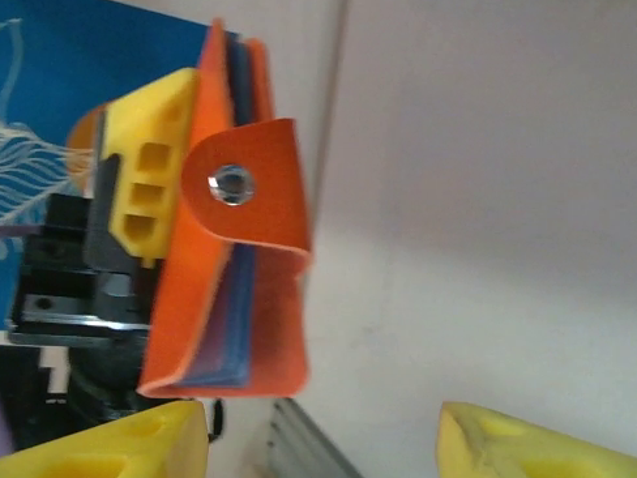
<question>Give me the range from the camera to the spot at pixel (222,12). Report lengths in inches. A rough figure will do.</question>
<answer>26 in</answer>
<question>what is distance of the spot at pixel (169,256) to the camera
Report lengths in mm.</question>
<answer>170 mm</answer>
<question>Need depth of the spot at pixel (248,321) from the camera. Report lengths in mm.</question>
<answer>127 mm</answer>
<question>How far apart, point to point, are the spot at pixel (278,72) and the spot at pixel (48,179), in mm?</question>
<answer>328 mm</answer>
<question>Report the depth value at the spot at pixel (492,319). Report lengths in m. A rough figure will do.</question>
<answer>0.38 m</answer>
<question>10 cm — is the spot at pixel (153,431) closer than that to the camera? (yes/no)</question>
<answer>Yes</answer>
